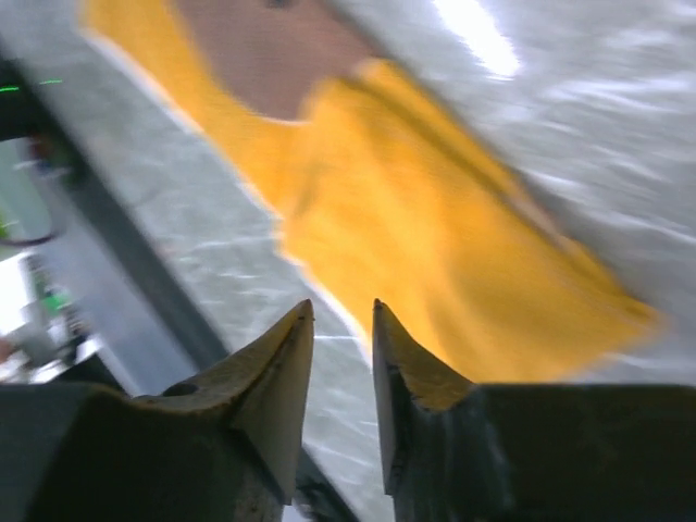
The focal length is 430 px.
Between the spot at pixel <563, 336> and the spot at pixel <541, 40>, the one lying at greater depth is the spot at pixel <563, 336>.
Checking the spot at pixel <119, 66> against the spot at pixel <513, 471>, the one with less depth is the spot at pixel <513, 471>.
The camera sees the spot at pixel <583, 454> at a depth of 30 millimeters.
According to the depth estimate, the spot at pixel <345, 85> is 185 millimeters from the camera.
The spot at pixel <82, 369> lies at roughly 1039 millimeters from the camera.
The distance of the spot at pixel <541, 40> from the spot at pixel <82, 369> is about 1212 millimeters.
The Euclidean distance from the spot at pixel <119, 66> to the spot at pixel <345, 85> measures 218 millimeters.
